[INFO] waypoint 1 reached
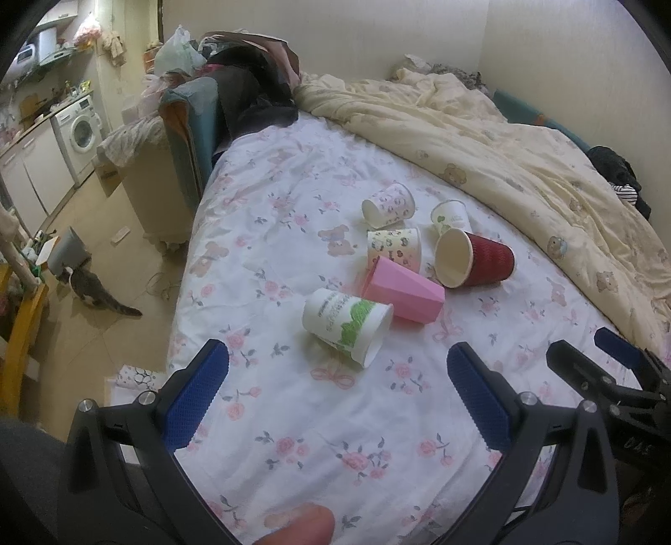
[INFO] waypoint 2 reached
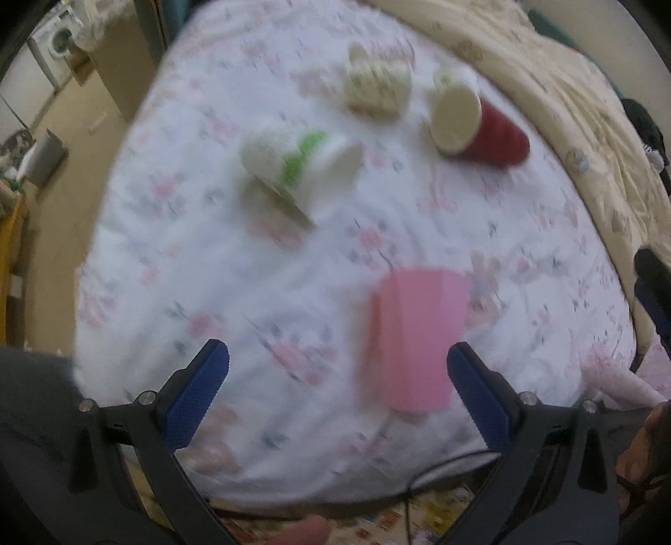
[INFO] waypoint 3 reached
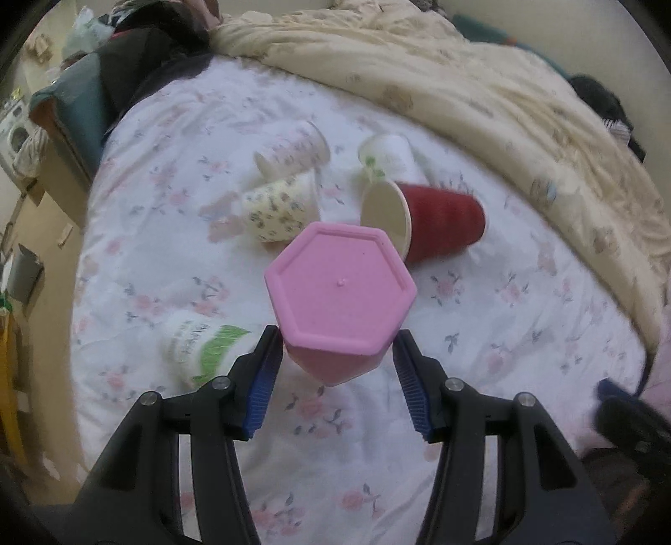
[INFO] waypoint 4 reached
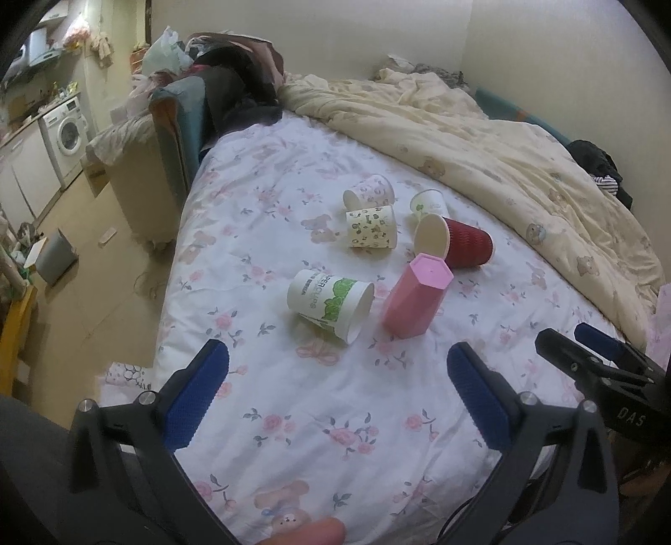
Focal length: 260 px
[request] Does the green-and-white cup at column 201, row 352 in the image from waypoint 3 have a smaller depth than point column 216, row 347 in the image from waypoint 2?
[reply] No
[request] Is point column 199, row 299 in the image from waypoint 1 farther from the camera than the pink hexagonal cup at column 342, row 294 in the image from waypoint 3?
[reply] Yes
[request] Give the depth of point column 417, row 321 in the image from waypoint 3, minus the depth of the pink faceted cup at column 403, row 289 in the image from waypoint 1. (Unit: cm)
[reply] -5.0 centimeters
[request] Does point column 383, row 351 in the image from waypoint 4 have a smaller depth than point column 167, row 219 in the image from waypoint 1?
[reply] Yes
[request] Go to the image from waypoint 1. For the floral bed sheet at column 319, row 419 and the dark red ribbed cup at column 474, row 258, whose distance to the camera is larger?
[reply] The dark red ribbed cup
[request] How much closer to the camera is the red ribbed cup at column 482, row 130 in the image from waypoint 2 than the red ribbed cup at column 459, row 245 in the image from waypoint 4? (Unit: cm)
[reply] 13.7 centimeters
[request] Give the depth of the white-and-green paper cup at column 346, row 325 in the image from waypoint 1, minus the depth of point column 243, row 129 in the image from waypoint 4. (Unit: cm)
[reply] -37.9 centimeters
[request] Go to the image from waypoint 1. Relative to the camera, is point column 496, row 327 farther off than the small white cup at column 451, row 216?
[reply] No
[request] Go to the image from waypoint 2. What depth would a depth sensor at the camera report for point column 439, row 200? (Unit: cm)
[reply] 24.3 centimeters
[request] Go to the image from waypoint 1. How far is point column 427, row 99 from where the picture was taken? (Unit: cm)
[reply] 97.5 centimeters
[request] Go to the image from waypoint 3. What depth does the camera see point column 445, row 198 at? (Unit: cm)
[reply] 22.2 centimeters
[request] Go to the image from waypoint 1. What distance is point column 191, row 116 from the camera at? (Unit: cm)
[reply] 36.6 centimeters
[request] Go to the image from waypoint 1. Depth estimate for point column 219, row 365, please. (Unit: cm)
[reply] 10.0 centimeters
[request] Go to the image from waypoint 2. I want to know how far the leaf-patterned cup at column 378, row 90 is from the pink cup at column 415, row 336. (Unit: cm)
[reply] 23.6 centimeters
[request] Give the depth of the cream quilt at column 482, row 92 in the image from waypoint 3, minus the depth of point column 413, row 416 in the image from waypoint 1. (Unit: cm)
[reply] 13.2 centimeters
